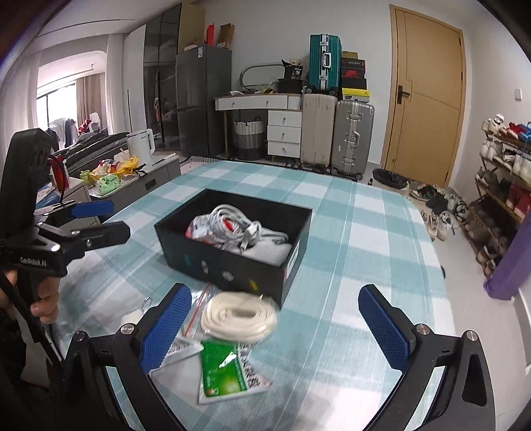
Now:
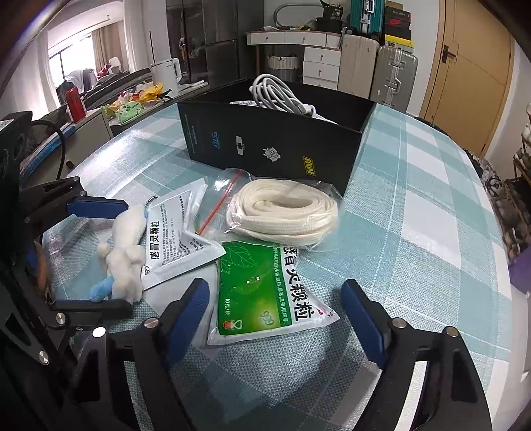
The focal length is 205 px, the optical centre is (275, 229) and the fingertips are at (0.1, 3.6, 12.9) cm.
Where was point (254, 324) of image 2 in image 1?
[225, 390]
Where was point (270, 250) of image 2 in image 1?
[231, 346]
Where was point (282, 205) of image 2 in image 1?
[237, 314]
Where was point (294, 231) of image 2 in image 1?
[244, 335]
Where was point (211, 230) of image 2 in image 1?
[193, 332]
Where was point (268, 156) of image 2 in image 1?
[226, 277]
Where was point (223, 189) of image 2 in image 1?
[197, 299]
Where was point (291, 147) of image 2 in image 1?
[240, 273]
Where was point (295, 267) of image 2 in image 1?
[247, 356]
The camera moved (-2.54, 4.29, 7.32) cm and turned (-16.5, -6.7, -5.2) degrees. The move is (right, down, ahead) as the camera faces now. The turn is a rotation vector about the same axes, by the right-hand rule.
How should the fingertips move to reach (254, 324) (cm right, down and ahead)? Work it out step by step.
In image 1: (225, 390)
Lens distortion: too large to triangulate
Depth ≈ 9.8 cm
Right of the camera ≈ -1.1 cm
Down from the camera ≈ 4.9 cm
Offset = (right, down, depth) - fingertips = (-1.1, 4.9, 9.8) - (0.1, 3.6, 12.9) = (-1.2, 1.3, -3.1) cm
If I closed now, would that point be between the fingertips? maybe
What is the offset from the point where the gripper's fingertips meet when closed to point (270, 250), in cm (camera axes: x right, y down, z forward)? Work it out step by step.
In image 1: (231, 346)
Lens distortion: too large to triangulate
Depth ≈ 12.5 cm
Right of the camera = (x - centre x) · depth / focal length = (270 - 275) · 12.5 / 205 = -0.3 cm
Down from the camera = (y - centre y) · depth / focal length = (250 - 229) · 12.5 / 205 = 1.3 cm
Offset = (right, down, depth) - fingertips = (-0.3, 1.3, 12.5) - (0.1, 3.6, 12.9) = (-0.4, -2.3, -0.4) cm
If I closed now, would that point be between the fingertips? no
